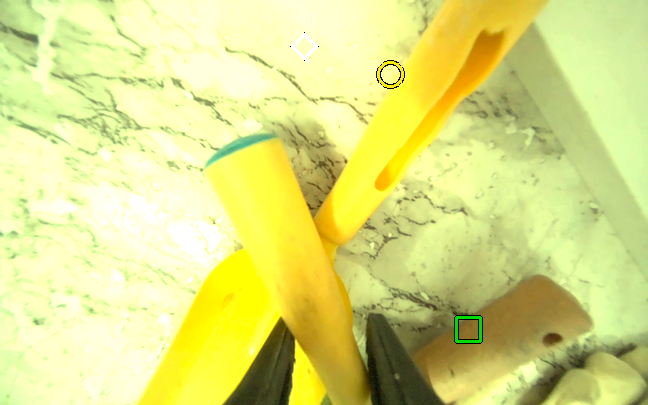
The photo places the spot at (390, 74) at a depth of 9.2 centimetres.
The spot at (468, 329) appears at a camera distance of 10.5 centimetres.
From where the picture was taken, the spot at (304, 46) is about 8.6 centimetres away.
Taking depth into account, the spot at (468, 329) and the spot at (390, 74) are 11.2 centimetres apart.
